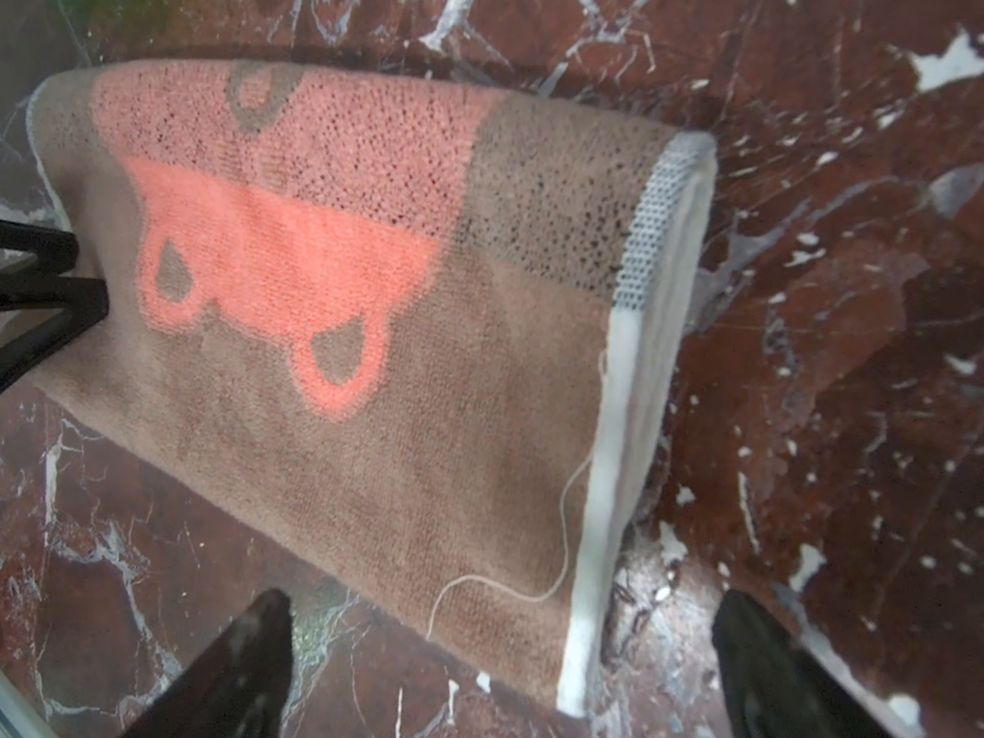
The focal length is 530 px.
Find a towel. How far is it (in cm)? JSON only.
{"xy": [393, 264], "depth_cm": 14.0}
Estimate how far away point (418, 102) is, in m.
0.130
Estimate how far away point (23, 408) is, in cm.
27.2
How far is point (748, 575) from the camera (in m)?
0.120
